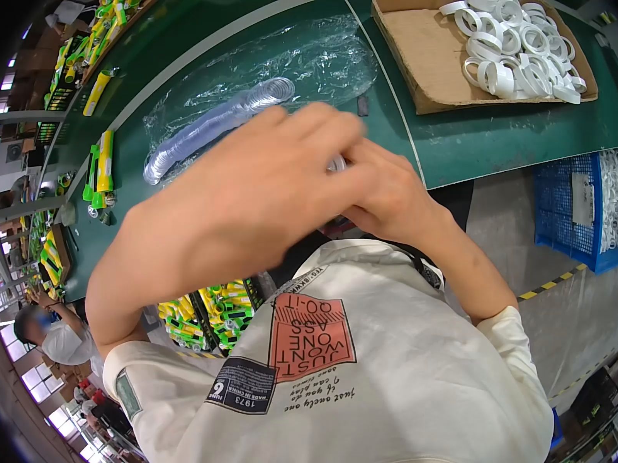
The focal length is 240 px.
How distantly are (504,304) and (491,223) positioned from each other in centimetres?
95.5

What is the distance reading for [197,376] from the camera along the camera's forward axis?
21.4 cm

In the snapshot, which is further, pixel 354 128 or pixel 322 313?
pixel 322 313

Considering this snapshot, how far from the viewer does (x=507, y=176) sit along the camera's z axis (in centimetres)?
85.2

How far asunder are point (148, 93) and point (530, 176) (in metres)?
1.539

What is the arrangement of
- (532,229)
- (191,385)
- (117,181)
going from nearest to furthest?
(191,385), (117,181), (532,229)

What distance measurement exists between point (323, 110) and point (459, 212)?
48.7 cm

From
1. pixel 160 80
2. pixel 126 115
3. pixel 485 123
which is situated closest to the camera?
pixel 485 123

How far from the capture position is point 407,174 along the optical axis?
0.176 meters

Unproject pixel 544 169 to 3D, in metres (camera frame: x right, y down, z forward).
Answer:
(1.131, -0.319, 0.694)

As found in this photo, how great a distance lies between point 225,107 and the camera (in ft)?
1.046

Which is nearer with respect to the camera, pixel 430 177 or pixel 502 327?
pixel 502 327

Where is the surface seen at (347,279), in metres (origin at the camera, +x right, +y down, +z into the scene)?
(0.063, 0.079, 0.382)

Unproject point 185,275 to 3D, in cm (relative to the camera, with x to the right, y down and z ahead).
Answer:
(-6.0, 2.1, 10.3)

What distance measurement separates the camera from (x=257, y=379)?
0.217 meters

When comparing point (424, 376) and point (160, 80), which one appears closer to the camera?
point (424, 376)

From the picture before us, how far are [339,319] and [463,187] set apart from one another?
0.417 m

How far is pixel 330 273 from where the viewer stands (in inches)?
15.11

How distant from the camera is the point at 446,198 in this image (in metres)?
0.469

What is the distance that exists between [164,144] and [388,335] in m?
0.472

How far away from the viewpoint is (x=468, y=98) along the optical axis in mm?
253

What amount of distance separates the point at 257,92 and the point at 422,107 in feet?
0.806

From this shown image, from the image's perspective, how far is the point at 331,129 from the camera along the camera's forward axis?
0.393 ft
